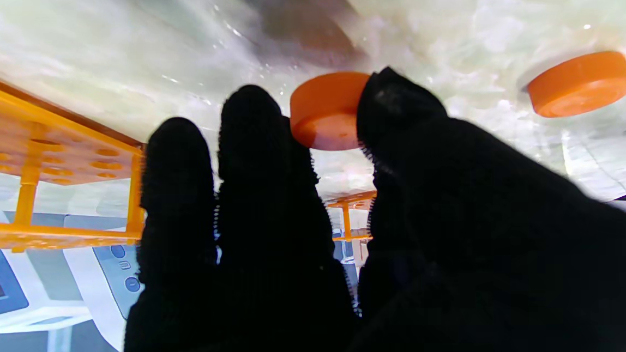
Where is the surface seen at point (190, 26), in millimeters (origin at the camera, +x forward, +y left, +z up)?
(88, 36, 44)

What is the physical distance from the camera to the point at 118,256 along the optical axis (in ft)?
1.856

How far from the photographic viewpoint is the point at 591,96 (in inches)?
4.66

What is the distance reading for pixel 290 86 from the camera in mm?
122

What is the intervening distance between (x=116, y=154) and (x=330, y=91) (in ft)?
0.442

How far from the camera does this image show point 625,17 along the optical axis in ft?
0.302

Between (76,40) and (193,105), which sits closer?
(76,40)

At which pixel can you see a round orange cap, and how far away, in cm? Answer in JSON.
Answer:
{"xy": [324, 110], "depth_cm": 9.2}

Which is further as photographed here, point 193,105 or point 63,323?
point 63,323

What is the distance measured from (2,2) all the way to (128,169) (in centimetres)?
12.8

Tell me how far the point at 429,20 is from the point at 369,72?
29mm

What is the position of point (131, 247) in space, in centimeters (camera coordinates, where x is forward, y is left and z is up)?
(59.1, 35.7, -14.1)

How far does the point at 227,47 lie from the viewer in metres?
0.097

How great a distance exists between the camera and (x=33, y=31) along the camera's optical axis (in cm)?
8.6

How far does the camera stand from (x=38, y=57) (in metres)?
0.096

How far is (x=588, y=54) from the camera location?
0.363 ft

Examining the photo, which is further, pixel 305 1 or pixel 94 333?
pixel 94 333

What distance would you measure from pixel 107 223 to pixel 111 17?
59.9 centimetres
